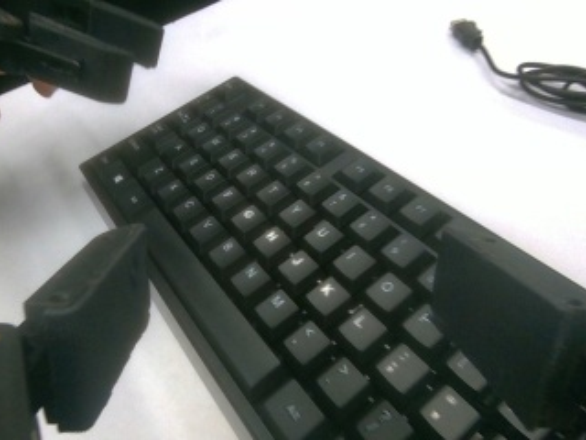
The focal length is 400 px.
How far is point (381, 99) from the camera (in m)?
0.27
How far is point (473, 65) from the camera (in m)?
0.28
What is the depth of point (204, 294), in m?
0.17
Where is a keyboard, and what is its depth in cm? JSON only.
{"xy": [295, 233], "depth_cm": 18.5}
